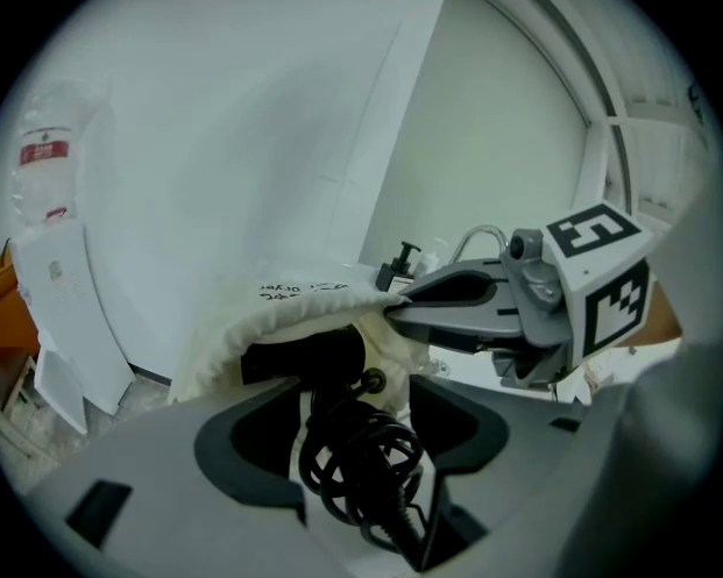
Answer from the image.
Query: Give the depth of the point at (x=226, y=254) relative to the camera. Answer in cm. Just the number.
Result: 40
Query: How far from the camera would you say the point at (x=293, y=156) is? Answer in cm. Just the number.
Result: 33
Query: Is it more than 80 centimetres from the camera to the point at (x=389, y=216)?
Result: Nope
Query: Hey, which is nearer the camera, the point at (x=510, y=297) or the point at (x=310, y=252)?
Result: point at (x=510, y=297)
